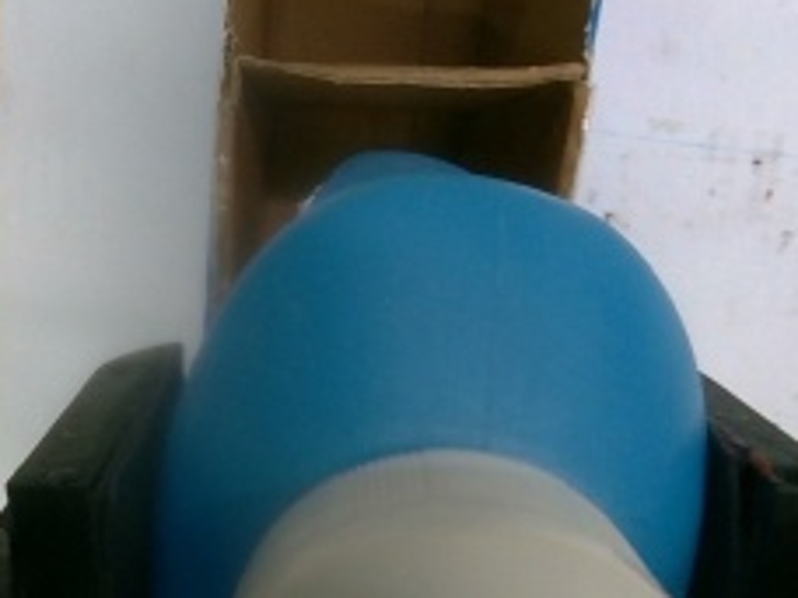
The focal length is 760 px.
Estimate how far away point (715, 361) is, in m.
0.388
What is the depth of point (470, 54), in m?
0.352
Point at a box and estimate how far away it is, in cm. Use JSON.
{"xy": [411, 33], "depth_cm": 35.1}
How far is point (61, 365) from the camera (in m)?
0.398
